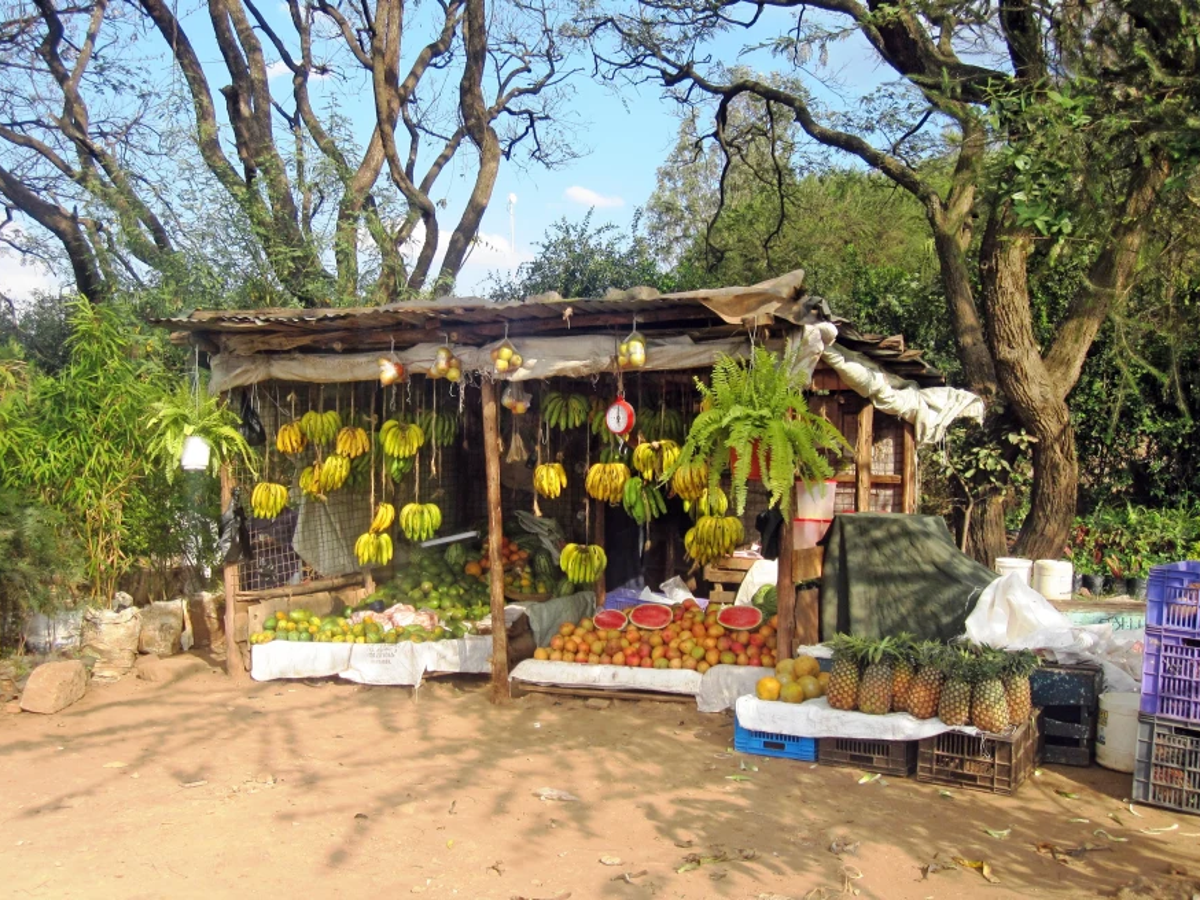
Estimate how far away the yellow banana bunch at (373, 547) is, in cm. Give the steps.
Edges: (353, 550), (394, 550)
Actual size ~ 33.8 cm
Apparent size = 394 - 353 = 41 px
Focal length ~ 980 px
Distance = focal length * actual size / apparent size = 980 * 33.8 / 41 = 807.9 cm
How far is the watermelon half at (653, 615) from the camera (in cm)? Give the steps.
Edges: (629, 616), (672, 616)
Actual size ~ 33.4 cm
Apparent size = 672 - 629 = 43 px
Distance = focal length * actual size / apparent size = 980 * 33.4 / 43 = 761.2 cm
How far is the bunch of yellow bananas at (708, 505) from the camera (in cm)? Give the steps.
Edges: (683, 502), (728, 502)
Actual size ~ 30.2 cm
Apparent size = 728 - 683 = 45 px
Distance = focal length * actual size / apparent size = 980 * 30.2 / 45 = 657.7 cm
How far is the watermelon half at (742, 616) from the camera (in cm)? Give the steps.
Edges: (717, 617), (762, 618)
Actual size ~ 33.2 cm
Apparent size = sqrt((762 - 717)**2 + (618 - 617)**2) = 45 px
Distance = focal length * actual size / apparent size = 980 * 33.2 / 45 = 723.0 cm
